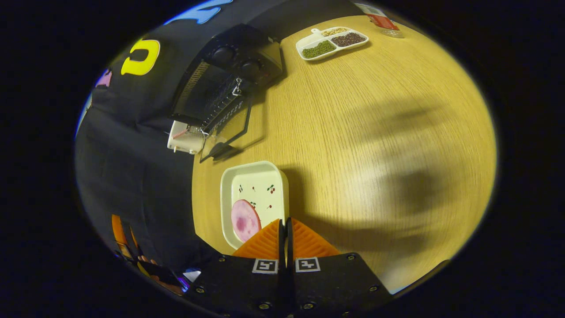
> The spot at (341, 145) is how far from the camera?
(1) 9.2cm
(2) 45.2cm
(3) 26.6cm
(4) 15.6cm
4
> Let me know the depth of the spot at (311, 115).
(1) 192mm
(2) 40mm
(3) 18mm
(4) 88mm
1
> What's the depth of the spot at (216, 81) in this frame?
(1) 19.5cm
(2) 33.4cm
2
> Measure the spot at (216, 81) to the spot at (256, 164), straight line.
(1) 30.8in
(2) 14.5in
2
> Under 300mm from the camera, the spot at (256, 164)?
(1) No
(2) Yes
2
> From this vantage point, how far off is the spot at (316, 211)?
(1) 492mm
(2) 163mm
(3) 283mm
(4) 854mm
2
